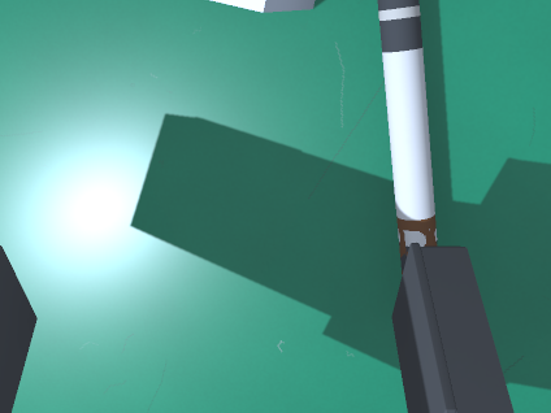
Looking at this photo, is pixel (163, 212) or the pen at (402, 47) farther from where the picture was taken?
Pixel (163, 212) is deeper.

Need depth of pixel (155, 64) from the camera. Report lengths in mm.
Pixel (155, 64) sits about 133 mm away.

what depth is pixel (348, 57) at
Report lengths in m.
Roughly 0.125 m from the viewpoint.

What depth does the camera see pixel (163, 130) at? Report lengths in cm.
Approximately 13.8 cm.

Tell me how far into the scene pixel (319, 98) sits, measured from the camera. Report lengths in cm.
Close to 12.9 cm.

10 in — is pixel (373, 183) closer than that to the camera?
yes

